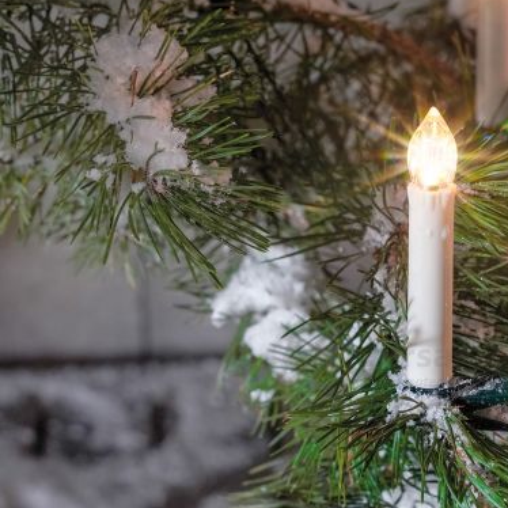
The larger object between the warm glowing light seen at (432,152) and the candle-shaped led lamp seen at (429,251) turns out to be the candle-shaped led lamp.
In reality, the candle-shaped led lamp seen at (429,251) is 1.6 cm wide.
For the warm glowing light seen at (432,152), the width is 1.8 cm.
